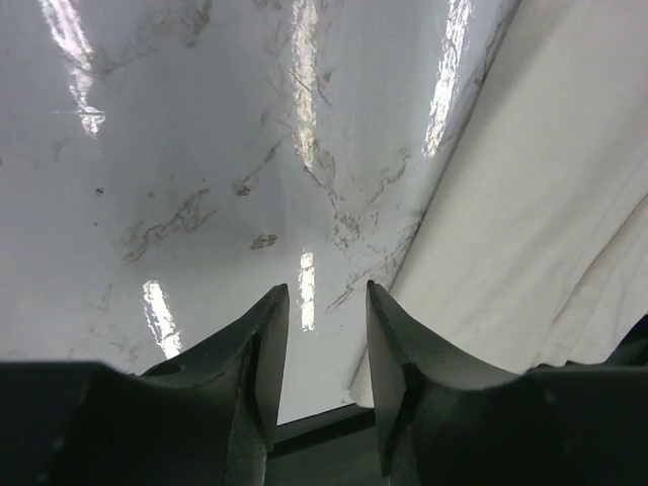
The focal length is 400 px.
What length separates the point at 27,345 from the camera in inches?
5.87

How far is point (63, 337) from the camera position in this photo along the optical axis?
152 mm

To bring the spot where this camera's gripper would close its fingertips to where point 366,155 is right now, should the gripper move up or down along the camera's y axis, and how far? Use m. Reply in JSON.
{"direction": "up", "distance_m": 0.052}

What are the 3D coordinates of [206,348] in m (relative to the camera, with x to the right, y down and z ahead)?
(-0.027, 0.023, 0.087)

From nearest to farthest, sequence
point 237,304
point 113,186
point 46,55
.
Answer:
point 46,55 < point 113,186 < point 237,304

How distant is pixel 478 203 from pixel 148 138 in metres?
0.14

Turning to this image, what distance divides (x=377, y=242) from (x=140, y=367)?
11.9cm

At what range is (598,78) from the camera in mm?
164

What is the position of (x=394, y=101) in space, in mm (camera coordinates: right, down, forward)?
(23, -51, 140)

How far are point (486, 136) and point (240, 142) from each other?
0.10 metres

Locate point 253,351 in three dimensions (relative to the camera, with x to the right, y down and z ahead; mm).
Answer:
(-17, 23, 87)

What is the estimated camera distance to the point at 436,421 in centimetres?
5.4

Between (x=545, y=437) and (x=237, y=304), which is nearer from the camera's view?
(x=545, y=437)

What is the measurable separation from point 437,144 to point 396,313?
0.08 m

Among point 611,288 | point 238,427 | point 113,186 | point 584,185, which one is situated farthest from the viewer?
point 611,288

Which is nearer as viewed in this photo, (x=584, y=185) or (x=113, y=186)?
(x=113, y=186)

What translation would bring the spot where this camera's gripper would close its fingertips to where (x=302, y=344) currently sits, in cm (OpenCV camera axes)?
(-1.2, 3.2, 5.2)

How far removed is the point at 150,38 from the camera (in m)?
0.11

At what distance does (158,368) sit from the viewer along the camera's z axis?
0.07m

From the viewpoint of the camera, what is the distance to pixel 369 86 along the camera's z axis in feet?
0.44

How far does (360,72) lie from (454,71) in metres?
0.04

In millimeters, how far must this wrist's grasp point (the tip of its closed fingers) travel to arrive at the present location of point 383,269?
48

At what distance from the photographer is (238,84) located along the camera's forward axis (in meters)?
0.12

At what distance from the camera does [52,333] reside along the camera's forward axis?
0.491 feet

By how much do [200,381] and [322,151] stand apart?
9.9 centimetres

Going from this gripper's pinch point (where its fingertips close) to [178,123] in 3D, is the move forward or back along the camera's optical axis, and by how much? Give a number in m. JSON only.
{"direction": "back", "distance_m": 0.028}

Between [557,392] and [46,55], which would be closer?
[557,392]
